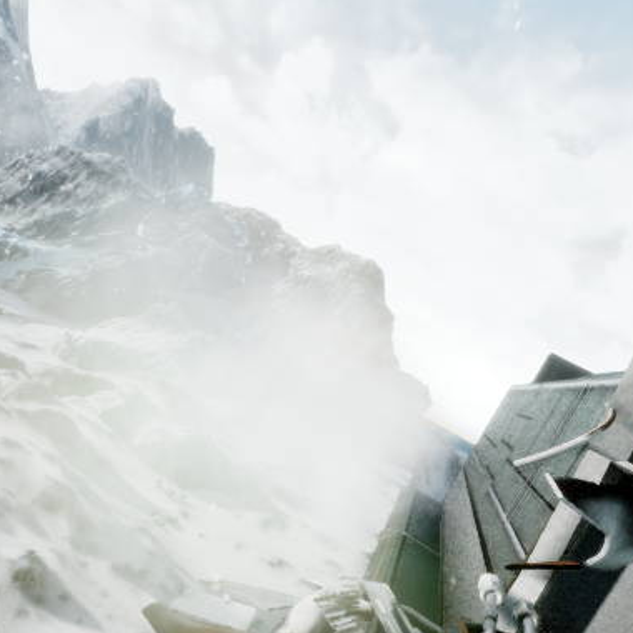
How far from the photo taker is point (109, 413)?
6066mm

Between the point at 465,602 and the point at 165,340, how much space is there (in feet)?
33.3

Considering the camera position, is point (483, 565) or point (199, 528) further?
point (199, 528)

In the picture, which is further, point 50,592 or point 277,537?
point 277,537

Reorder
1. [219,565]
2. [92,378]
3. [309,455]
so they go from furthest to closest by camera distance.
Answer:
[309,455] > [92,378] > [219,565]

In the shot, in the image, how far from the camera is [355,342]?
15.1 metres

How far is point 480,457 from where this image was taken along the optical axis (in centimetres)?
884

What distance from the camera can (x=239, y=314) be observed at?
15.7 m

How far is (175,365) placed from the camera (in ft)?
39.0

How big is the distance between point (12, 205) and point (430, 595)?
21.0m

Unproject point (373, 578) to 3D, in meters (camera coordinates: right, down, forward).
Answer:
(0.58, 2.76, 5.38)

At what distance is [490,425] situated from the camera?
10.0m

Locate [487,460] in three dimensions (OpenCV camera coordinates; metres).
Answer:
(2.50, 2.17, 7.91)

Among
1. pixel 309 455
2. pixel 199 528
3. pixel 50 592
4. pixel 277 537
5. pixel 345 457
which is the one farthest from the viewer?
pixel 345 457

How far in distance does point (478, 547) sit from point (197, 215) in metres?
15.3

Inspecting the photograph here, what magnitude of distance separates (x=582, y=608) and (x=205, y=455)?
15.6 ft

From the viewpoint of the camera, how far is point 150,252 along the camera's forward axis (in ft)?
50.9

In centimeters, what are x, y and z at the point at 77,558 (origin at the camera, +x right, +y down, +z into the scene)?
(-154, 156, 320)

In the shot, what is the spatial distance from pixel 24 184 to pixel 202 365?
13.6 metres

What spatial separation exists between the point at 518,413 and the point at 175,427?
475 centimetres

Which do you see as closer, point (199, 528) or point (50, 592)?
point (50, 592)

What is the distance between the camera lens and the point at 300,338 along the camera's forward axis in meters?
15.1

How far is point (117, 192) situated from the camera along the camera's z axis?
2181 centimetres
